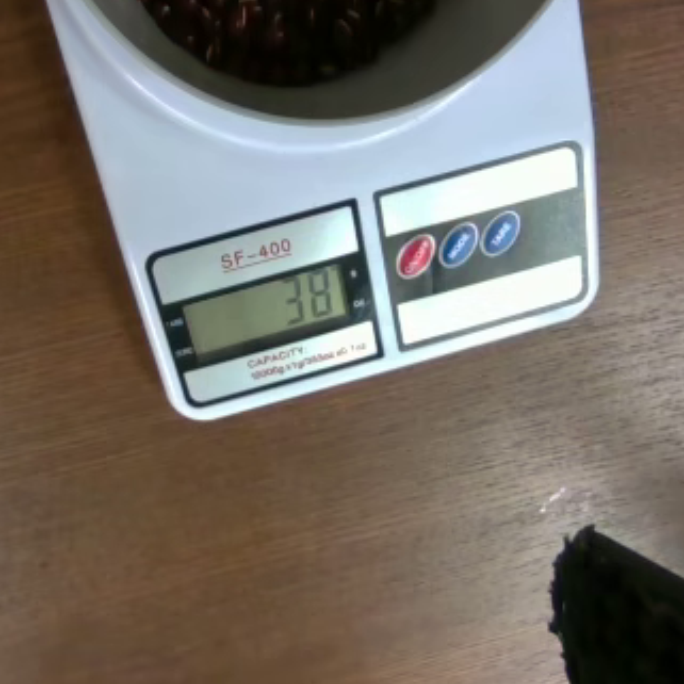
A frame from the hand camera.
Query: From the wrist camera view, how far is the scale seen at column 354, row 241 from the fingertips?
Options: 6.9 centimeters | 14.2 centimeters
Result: 14.2 centimeters
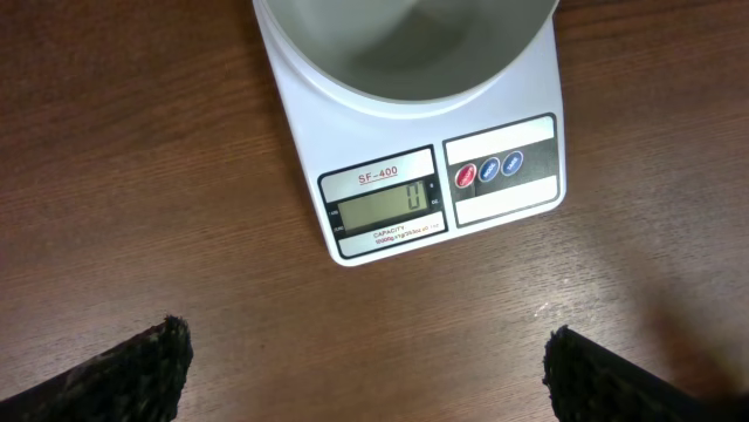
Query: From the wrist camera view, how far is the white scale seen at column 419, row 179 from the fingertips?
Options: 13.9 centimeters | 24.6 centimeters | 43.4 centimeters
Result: 13.9 centimeters
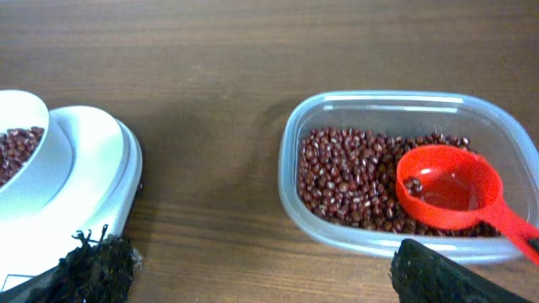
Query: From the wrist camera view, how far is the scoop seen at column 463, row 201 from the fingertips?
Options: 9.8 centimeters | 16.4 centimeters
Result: 16.4 centimeters
